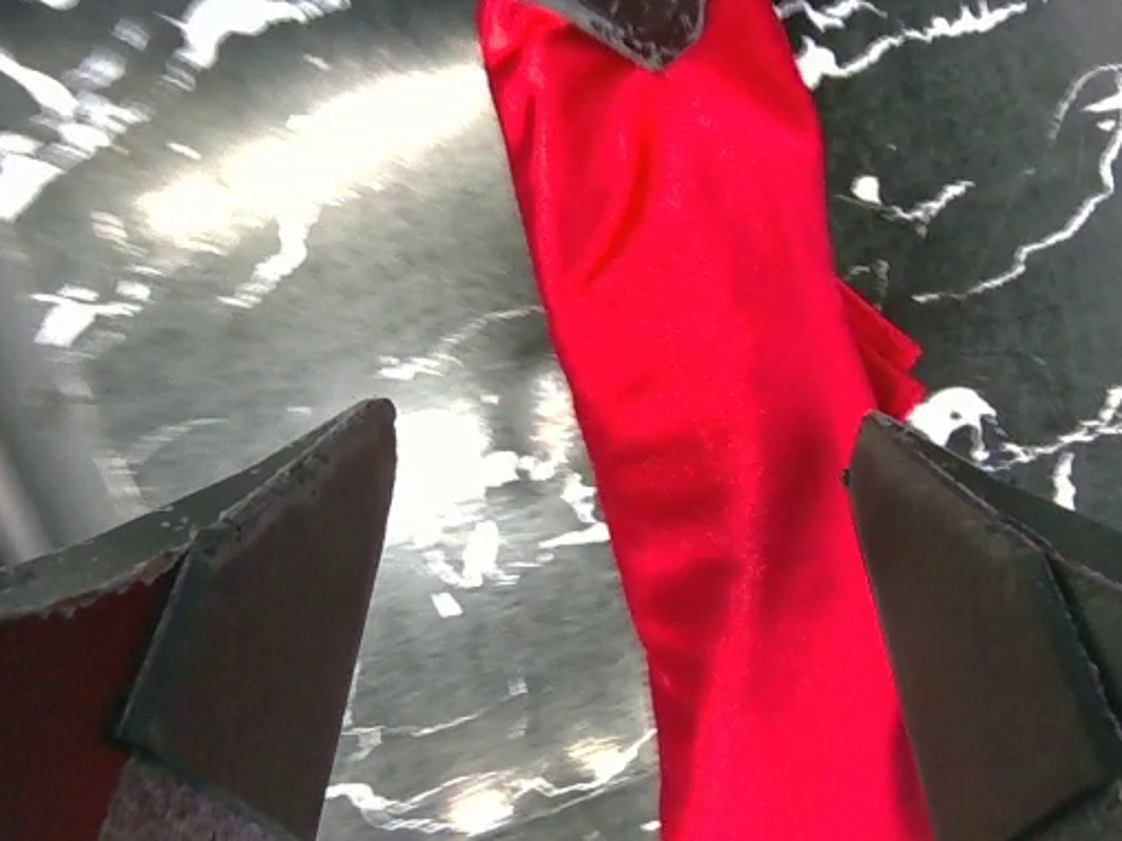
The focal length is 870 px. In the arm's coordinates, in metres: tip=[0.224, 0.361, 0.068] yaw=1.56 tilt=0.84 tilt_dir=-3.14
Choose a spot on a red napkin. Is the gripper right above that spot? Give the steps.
Red napkin: pixel (724, 364)
Spot straight below the gripper: (616, 410)
Gap right in the picture ≈ 0.022 m
Gap up in the picture ≈ 0.010 m
Picture right, in the arm's axes = (cos(yaw), sin(yaw)) = (cos(1.56), sin(1.56)) = (0.011, 1.000)
Picture up, in the arm's axes = (-sin(yaw), cos(yaw)) = (-1.000, 0.011)
Move = gap right × picture right + gap up × picture up = 0.022 × (0.011, 1.000) + 0.010 × (-1.000, 0.011) = (-0.010, 0.022) m
Target = tip + move = (0.224, 0.361) + (-0.010, 0.022) = (0.214, 0.383) m
Length of the move = √((-0.010)² + 0.022²) = 0.024 m
Lined up (within 0.02 m)? 0.024 ≥ 0.02, so no
